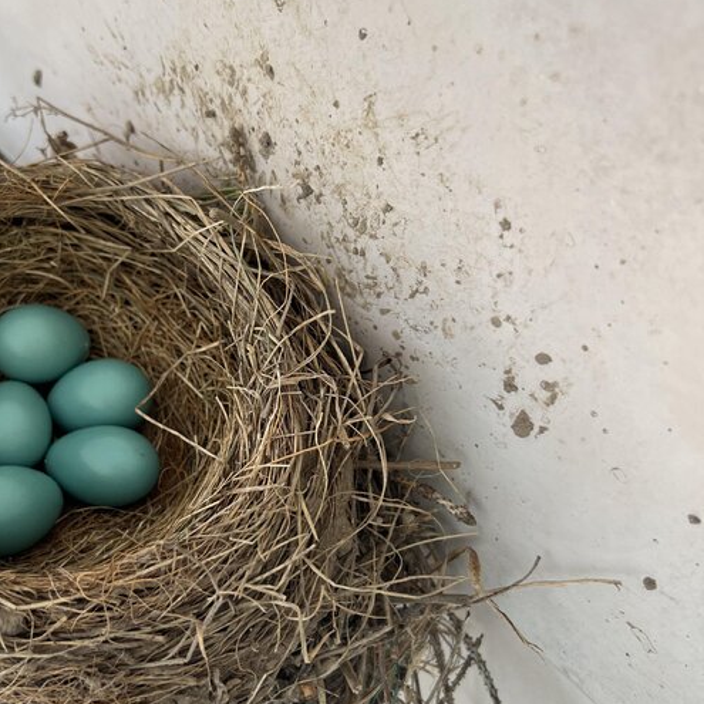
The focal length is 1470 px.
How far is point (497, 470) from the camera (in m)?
0.331
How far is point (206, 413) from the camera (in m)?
0.368
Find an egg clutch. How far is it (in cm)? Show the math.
Position in the image: (49, 433)
Edge pixels: (3, 555), (86, 330)
Apparent size = sqrt((86 - 3)^2 + (555 - 330)^2) = 240 px
True size ≈ 5.9 cm
Depth = focal length * true size / apparent size = 1470 * 5.9 / 240 = 36.1 cm
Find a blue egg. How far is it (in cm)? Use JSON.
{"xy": [4, 511], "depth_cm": 34.7}
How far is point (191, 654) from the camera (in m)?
0.306
